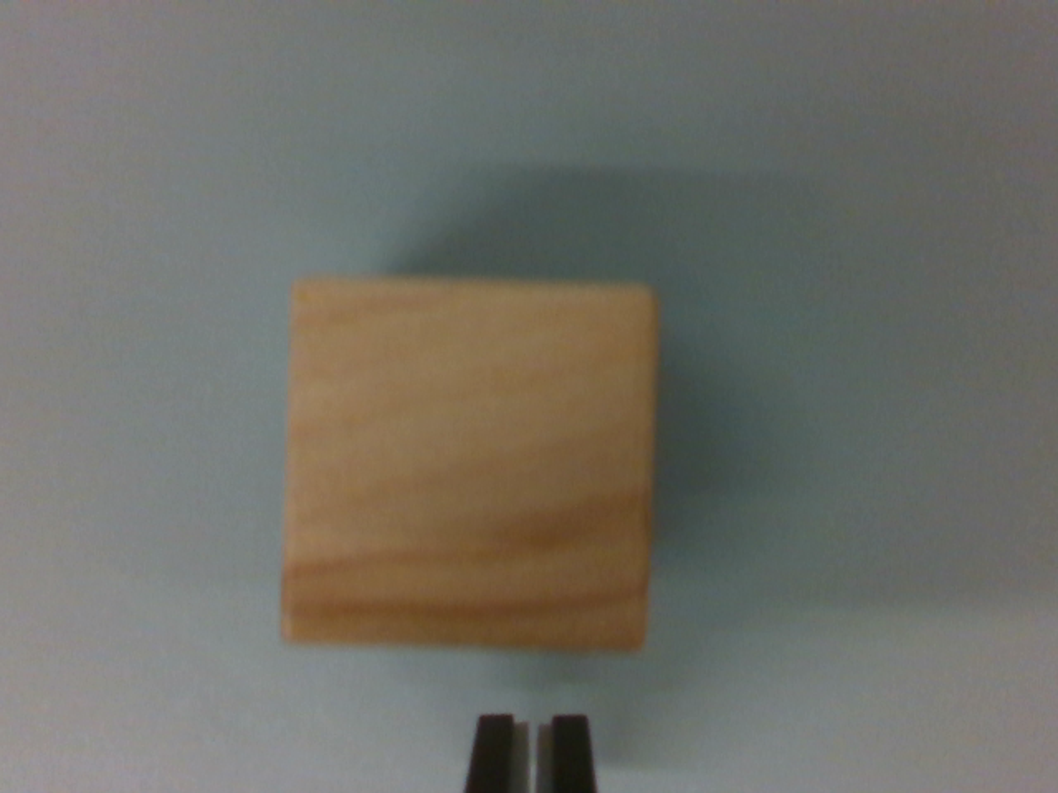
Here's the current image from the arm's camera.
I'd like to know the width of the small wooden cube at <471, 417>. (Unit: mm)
43
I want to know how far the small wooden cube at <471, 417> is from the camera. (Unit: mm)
119
